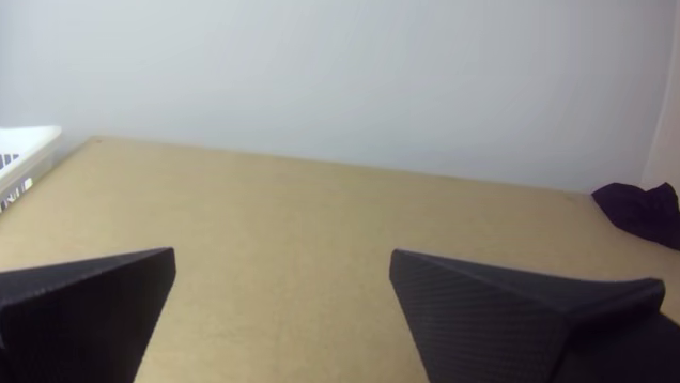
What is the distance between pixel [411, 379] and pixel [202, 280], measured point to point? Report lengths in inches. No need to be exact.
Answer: The distance is about 7 inches.
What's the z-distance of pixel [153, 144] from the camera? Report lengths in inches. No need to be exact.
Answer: 20 inches.
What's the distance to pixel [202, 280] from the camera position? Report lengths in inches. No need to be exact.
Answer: That's 11 inches.
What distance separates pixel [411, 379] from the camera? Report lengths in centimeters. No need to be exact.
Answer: Roughly 23 centimeters.
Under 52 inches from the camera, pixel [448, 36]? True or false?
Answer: True.
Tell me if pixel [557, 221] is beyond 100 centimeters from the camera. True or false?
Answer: False.
